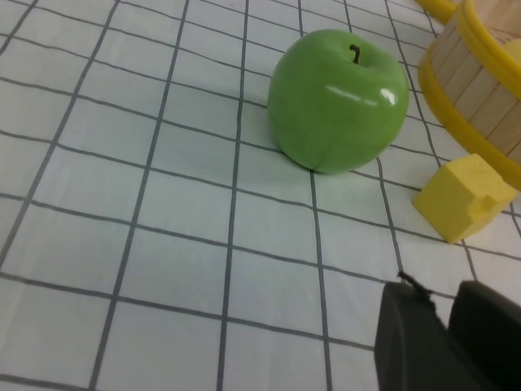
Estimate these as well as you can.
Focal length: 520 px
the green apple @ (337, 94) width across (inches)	3.0
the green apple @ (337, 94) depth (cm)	26.5
